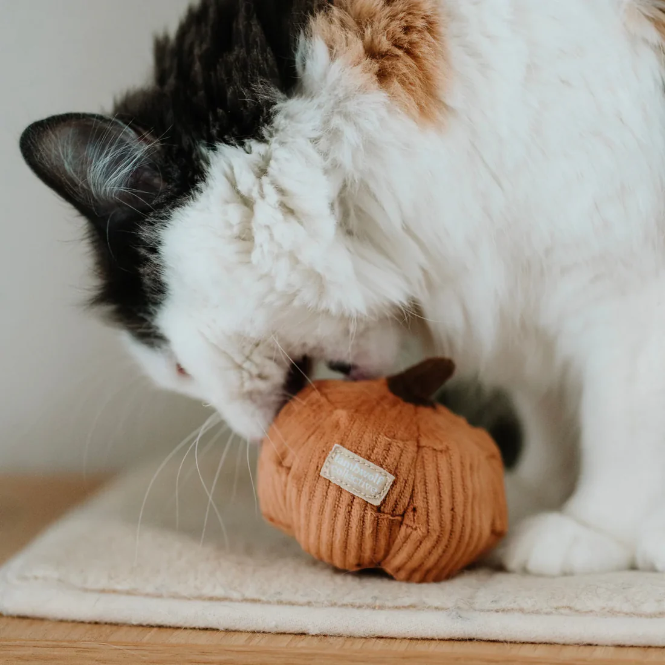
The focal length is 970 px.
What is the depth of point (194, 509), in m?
0.493
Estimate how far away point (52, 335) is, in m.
0.514
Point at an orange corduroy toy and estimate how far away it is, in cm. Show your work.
Position in the image: (384, 476)
Opposite edges: (264, 442), (505, 512)
Span in pixels = √((505 - 264)² + (512 - 442)²) = 251 px
Physical span ≈ 10.1 cm
Depth = focal length · physical span / span in pixels = 970 · 10.1 / 251 = 39.0 cm
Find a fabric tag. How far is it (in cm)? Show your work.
Position in the image: (356, 474)
Opposite edges: (326, 457), (387, 492)
Span in pixels = √((387 - 326)² + (492 - 457)²) = 70 px
Physical span ≈ 2.8 cm
Depth = focal length · physical span / span in pixels = 970 · 2.8 / 70 = 38.8 cm
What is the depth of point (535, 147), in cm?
39.4
